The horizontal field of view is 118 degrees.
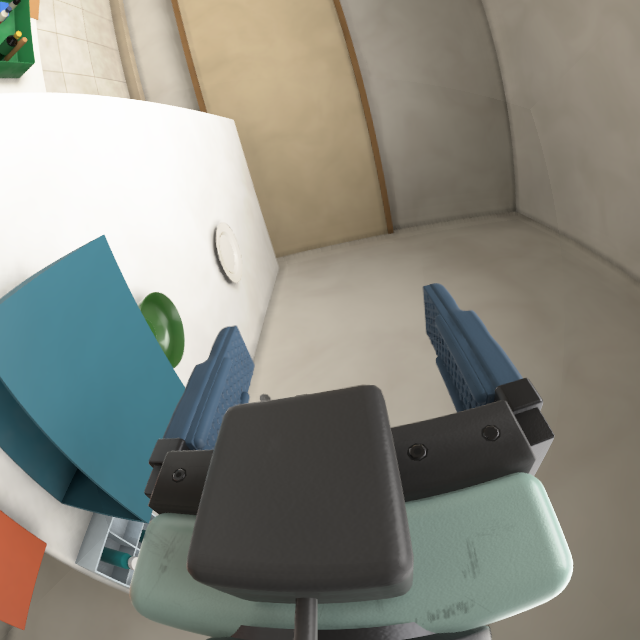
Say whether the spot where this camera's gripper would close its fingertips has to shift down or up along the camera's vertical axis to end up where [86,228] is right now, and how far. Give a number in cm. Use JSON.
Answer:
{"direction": "up", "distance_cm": 17.2}

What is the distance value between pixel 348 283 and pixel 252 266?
0.490 m

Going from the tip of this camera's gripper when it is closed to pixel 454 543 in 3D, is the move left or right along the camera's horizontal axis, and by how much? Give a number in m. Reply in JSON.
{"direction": "right", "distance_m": 0.018}

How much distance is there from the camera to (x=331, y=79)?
60.91 inches

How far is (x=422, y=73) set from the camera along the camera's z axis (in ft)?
5.039

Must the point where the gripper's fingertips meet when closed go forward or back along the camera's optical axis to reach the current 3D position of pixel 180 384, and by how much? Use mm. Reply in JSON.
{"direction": "forward", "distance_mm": 241}

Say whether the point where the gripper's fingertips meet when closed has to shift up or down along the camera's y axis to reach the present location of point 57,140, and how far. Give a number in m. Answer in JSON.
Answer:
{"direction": "up", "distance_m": 0.326}

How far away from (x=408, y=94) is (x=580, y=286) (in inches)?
61.93

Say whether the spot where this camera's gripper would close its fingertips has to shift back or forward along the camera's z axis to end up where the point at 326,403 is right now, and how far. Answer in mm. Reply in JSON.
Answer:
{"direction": "back", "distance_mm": 105}

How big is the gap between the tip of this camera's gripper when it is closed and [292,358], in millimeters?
1015

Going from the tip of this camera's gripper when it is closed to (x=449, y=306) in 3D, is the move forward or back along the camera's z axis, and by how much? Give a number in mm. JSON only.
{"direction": "back", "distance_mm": 34}

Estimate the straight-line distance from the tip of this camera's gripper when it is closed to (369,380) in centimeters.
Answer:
84.1

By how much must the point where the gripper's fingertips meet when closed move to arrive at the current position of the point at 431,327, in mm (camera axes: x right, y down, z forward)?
(46, -1, -17)

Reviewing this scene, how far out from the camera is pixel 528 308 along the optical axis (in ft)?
3.418

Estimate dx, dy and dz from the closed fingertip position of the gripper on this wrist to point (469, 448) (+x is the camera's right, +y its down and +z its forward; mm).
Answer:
(26, 24, -99)

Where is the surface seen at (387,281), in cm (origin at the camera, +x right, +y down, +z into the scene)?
(33.1, -18.9, 149.7)

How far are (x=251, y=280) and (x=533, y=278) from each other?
1.318 m

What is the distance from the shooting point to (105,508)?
26.5 cm

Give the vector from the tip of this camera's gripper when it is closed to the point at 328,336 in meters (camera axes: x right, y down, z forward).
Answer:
(0.027, 0.061, 1.065)

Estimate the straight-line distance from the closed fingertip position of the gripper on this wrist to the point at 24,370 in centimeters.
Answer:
24.4
